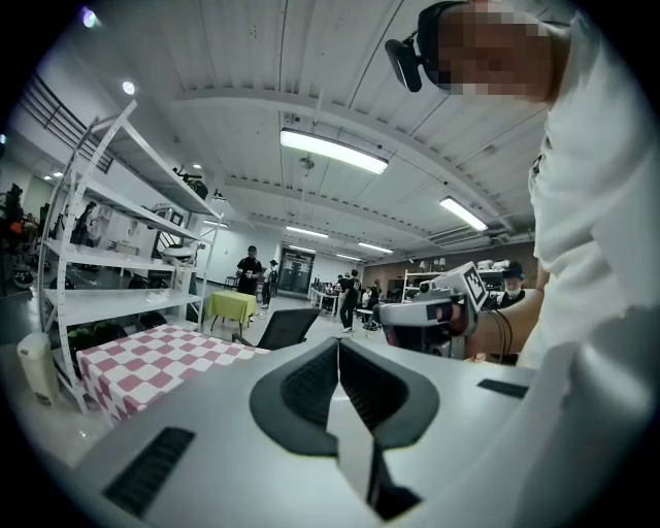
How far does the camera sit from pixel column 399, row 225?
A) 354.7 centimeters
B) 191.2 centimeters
A
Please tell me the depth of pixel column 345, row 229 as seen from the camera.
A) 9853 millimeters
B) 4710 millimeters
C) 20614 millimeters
B
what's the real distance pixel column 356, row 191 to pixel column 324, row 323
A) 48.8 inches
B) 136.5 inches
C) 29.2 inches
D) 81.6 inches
B
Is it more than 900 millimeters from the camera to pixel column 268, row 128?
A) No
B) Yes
B
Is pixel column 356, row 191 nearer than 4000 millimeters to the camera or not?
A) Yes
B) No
A
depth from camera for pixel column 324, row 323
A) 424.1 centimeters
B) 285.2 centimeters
A
